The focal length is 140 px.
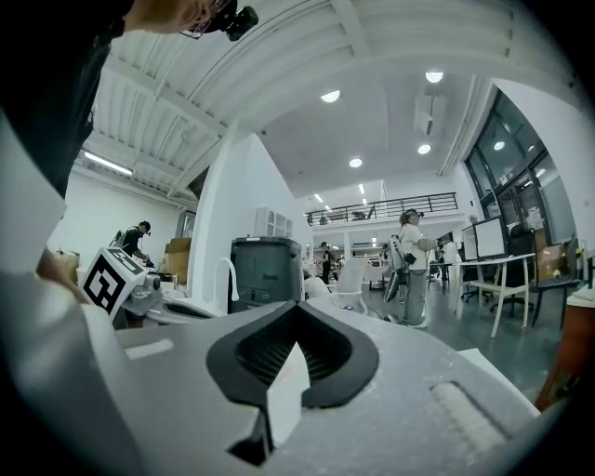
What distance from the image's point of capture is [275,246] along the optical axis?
1112 millimetres

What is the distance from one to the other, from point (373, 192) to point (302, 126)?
455.3 cm

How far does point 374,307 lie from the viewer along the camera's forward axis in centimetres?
241.2

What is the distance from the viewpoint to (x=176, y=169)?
224.6 centimetres

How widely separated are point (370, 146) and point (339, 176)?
6.653 ft

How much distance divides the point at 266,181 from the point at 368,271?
11.855ft

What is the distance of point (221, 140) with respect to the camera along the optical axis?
154.8 centimetres

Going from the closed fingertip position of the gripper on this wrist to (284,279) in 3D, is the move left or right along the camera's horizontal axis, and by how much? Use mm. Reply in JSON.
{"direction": "left", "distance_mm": 91}

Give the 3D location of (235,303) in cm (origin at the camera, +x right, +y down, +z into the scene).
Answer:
(-52.4, 58.2, 106.8)

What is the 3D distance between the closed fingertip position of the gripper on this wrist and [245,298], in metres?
1.133

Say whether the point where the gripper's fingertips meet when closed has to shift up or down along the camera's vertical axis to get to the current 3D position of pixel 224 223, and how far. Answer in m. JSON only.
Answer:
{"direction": "up", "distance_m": 0.150}

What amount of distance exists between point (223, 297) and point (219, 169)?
44.72 inches

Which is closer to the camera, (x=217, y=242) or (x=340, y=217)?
(x=217, y=242)

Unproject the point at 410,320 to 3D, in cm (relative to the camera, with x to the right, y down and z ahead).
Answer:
(147.6, 111.8, 137.8)

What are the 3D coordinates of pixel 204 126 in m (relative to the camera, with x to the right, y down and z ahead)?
(-1.198, -1.387, 1.341)

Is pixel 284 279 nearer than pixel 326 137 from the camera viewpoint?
Yes

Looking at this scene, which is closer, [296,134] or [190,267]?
[190,267]

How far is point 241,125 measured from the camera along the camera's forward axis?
1.301m

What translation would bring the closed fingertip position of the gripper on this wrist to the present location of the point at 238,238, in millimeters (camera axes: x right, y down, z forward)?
(-494, -23, 1035)

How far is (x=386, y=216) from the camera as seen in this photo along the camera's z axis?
542.4 centimetres

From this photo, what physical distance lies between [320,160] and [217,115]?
5.158 metres

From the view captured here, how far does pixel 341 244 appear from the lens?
636.1cm

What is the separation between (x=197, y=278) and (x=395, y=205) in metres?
6.714

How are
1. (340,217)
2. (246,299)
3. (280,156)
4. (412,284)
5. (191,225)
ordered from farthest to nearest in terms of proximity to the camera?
(340,217) → (280,156) → (191,225) → (412,284) → (246,299)

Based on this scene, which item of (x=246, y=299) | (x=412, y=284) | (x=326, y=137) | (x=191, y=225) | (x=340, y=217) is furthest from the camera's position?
(x=340, y=217)

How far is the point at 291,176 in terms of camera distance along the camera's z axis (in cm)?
675.8

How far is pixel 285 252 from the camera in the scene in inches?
44.31
